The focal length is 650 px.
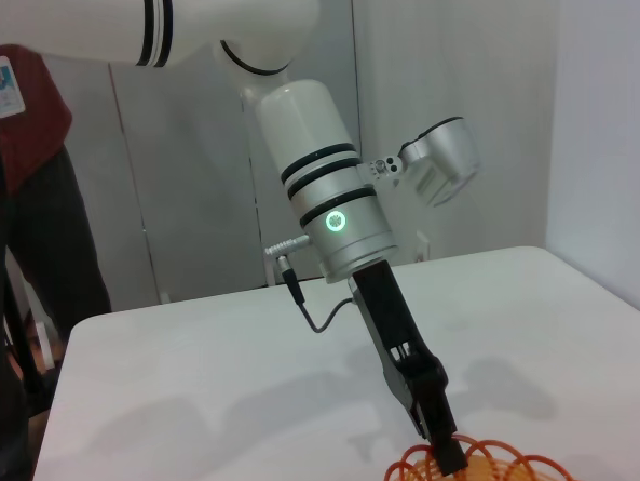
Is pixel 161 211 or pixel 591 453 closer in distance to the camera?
pixel 591 453

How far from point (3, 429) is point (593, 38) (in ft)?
4.475

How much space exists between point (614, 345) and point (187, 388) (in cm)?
41.6

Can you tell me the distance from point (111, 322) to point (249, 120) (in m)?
1.414

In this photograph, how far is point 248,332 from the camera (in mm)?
708

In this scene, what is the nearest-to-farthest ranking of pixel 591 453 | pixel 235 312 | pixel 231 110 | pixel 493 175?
pixel 591 453 < pixel 235 312 < pixel 493 175 < pixel 231 110

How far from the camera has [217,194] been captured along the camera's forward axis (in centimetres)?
215.2

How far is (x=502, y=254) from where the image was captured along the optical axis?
2.824ft

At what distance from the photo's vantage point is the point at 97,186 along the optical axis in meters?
2.062

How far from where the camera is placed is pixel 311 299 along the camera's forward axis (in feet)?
2.526

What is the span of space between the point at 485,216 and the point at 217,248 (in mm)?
1085

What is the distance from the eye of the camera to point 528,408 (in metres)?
0.559

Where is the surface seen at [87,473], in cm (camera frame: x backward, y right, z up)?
(-51.9, -18.1, -18.2)

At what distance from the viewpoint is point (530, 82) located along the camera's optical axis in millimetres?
1148

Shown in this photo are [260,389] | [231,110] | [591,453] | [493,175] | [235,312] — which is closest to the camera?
[591,453]

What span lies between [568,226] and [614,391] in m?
0.290

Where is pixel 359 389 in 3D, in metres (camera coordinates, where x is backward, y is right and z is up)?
(-0.598, 0.037, -0.137)

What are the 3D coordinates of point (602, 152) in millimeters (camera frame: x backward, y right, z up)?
(-726, 315, 97)

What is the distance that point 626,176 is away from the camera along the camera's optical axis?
69.6cm

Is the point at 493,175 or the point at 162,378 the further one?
the point at 493,175

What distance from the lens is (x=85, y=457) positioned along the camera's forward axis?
1.761 ft

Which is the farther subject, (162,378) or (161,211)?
(161,211)

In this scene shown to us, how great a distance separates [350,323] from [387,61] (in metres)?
1.265
